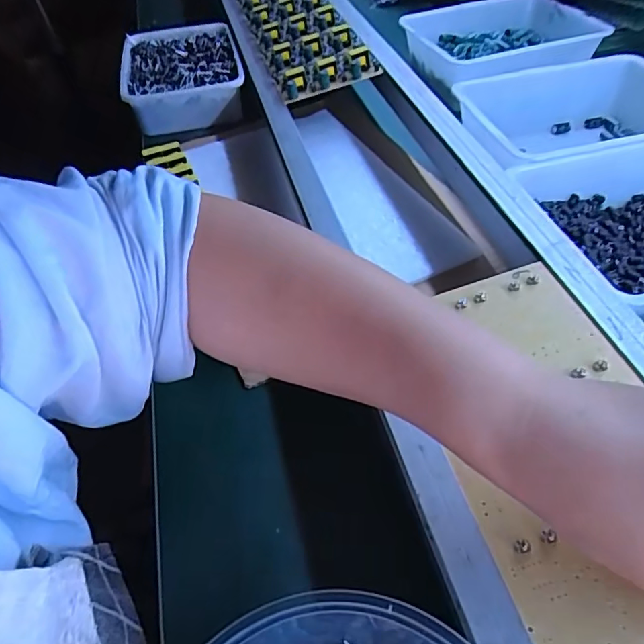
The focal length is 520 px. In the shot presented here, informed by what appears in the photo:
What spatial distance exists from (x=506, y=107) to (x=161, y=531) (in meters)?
0.512

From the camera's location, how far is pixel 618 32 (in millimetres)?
694

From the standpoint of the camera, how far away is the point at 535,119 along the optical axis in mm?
557

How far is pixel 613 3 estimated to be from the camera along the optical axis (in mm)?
682

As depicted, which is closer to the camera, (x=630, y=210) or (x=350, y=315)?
(x=350, y=315)

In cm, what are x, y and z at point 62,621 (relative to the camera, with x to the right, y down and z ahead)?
(-9.1, 10.5, 18.4)

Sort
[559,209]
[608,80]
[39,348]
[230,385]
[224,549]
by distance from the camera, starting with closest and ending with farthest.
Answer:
[39,348]
[224,549]
[230,385]
[559,209]
[608,80]

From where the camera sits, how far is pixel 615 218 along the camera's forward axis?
0.437 meters

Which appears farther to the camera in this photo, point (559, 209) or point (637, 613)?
point (559, 209)

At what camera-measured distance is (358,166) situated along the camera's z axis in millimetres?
529

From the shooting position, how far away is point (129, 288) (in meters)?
0.226

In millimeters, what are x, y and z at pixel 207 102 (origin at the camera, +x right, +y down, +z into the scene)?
(-134, -257, 594)

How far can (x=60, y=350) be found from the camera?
198 millimetres

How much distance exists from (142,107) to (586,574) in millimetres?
581

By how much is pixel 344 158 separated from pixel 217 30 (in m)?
0.300

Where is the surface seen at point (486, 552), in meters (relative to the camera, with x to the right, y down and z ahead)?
(0.073, 0.103, 0.238)

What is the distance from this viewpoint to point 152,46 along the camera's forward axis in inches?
26.73

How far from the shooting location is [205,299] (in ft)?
0.748

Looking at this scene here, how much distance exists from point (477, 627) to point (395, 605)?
0.041m

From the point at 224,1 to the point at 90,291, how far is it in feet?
2.451

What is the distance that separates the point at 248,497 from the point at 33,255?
208mm

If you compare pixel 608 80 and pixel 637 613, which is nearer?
pixel 637 613

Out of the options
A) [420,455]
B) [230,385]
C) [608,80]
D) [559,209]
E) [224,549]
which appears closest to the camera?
[420,455]
